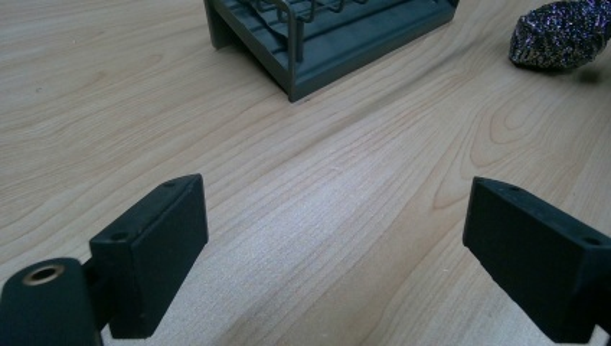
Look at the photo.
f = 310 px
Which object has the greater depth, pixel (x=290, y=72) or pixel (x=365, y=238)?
Pixel (x=290, y=72) is more distant.
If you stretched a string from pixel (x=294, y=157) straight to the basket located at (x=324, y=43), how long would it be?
I'd say 10.3 cm.
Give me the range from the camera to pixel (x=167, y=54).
24.2 cm or so.
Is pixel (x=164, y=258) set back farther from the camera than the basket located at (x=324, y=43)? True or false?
false
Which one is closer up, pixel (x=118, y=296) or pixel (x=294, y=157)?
Pixel (x=118, y=296), by the look of it.
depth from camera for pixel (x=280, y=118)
The camera is 19.9 cm from pixel (x=280, y=118).
